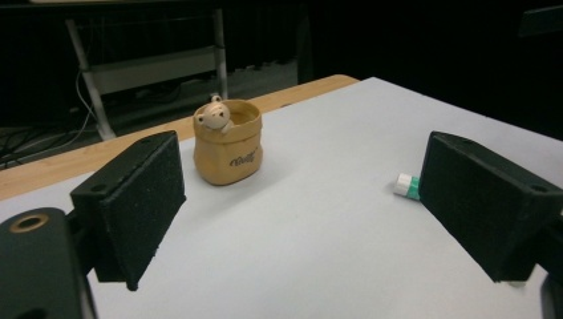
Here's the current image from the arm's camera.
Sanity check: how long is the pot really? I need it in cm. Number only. 10.5
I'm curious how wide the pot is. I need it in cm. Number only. 7.2
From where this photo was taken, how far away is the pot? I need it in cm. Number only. 31.6
